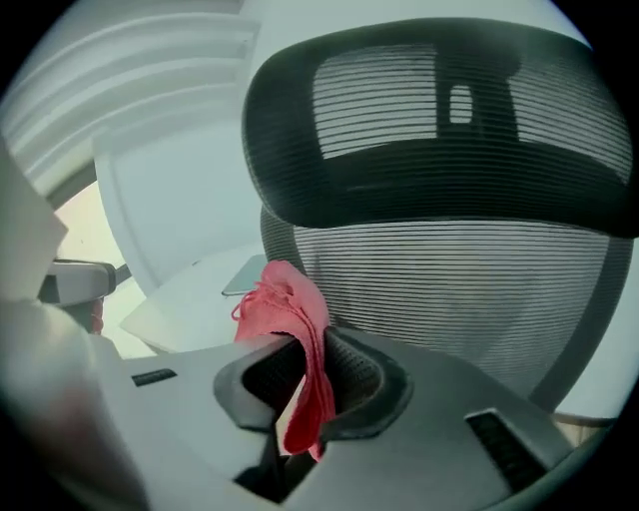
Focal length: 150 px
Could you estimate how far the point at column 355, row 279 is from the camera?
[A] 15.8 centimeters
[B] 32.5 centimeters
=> A
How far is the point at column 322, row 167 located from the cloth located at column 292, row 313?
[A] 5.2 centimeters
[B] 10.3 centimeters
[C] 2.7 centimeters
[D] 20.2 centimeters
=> B
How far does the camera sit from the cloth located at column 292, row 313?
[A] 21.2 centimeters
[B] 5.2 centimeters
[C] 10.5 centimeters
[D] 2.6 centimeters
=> C
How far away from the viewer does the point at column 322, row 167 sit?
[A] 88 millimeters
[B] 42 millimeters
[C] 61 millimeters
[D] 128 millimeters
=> A
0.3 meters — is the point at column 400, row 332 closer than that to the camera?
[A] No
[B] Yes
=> B
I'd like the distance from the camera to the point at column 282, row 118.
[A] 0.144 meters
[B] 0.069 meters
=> B
